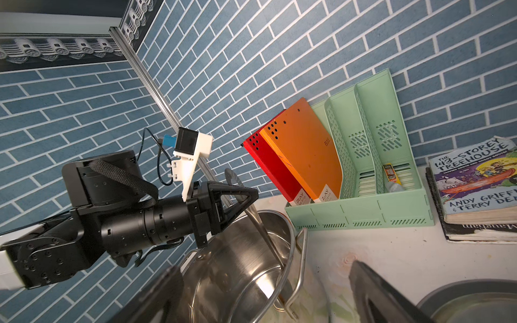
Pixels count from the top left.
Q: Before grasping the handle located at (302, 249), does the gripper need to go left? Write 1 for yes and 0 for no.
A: 0
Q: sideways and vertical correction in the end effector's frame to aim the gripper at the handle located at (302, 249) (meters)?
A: 0.059 to the right / 0.133 down
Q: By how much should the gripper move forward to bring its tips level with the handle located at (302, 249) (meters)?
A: 0.128
